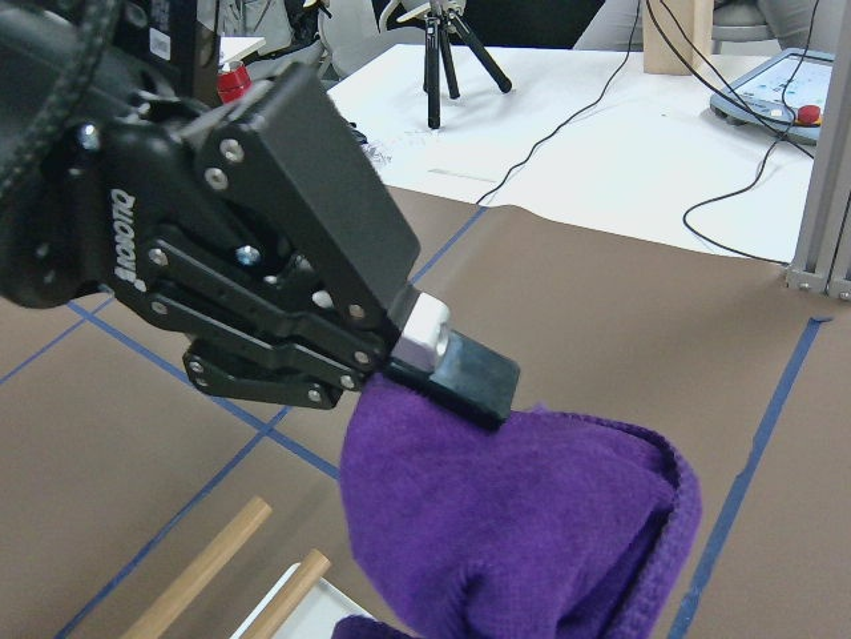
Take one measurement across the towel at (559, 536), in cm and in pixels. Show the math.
True size ≈ 9.0 cm
Endpoints: (342, 495), (686, 561)
Size in the image = sqrt((686 - 342)^2 + (561 - 495)^2) = 350 px
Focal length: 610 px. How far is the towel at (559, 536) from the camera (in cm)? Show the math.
Depth = focal length * true size / size in the image = 610 * 9.0 / 350 = 15.7 cm
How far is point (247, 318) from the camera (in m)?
0.182
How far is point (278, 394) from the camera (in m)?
0.210
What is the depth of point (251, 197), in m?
0.153
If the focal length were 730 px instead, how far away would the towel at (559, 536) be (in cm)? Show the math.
Depth = focal length * true size / size in the image = 730 * 9.0 / 350 = 18.8 cm
